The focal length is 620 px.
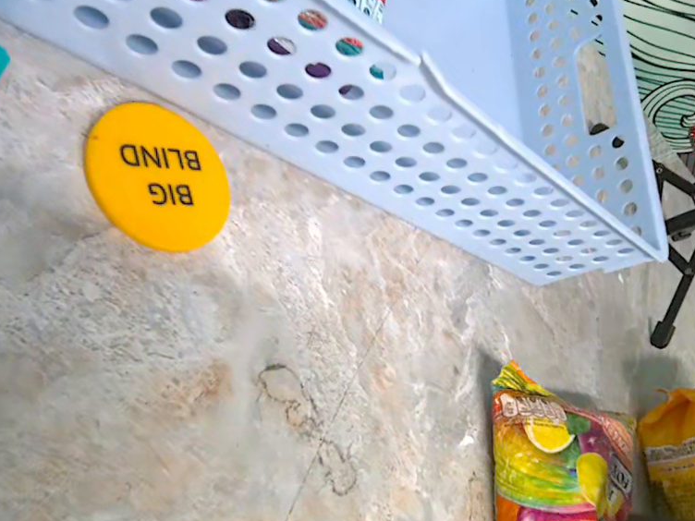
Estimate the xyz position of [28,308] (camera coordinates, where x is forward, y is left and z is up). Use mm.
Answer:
(188, 86, -14)

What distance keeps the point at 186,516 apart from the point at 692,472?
36.4cm

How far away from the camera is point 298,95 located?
0.759ft

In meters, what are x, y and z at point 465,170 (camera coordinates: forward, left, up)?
(0.267, -0.053, 0.036)

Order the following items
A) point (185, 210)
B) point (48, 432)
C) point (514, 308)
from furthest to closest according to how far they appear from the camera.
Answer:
1. point (514, 308)
2. point (185, 210)
3. point (48, 432)

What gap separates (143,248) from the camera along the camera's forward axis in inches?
8.54

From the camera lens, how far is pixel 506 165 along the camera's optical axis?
0.858ft

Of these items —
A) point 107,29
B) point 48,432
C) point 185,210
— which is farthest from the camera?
point 185,210

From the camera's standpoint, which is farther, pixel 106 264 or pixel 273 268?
pixel 273 268

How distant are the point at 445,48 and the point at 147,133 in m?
0.231

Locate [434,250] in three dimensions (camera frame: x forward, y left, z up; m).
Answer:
(0.330, -0.049, 0.004)

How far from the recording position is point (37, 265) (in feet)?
0.633

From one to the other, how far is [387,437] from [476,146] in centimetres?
12.1

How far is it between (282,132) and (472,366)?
0.153 m

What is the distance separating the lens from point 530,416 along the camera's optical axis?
30.9 cm

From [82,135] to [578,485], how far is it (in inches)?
10.45

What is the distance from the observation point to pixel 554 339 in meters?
0.394

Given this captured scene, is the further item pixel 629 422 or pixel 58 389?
pixel 629 422

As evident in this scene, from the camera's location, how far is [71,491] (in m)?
0.179

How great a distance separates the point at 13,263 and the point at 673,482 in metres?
0.423

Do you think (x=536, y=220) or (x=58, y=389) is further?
(x=536, y=220)

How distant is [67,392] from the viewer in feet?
0.615

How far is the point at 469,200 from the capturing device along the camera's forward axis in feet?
0.949
